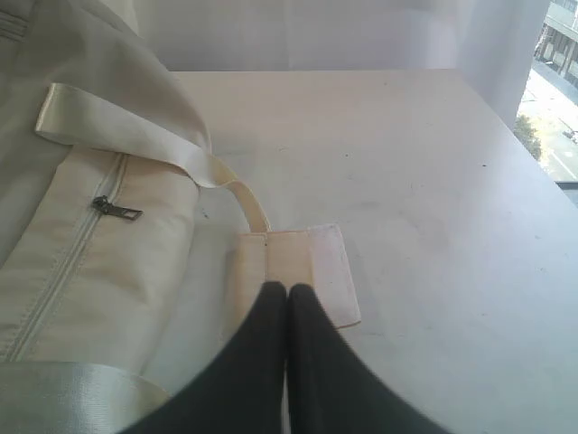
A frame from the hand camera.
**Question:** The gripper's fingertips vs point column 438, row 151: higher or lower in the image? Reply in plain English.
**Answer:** The gripper's fingertips are lower in the image.

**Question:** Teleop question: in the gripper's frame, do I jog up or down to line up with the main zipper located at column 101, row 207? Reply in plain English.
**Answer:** In the tool frame, pointing straight at the main zipper located at column 101, row 207 requires the gripper to move down.

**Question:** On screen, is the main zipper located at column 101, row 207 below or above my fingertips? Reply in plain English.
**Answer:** In the picture, the main zipper located at column 101, row 207 is above the fingertips.

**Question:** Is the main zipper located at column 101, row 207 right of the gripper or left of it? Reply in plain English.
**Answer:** Horizontally, the main zipper located at column 101, row 207 is offset from the gripper to the left.

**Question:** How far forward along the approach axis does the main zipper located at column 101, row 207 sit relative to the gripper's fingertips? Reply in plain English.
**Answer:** The gripper's remaining advance to be level with the main zipper located at column 101, row 207 is 18.9cm.

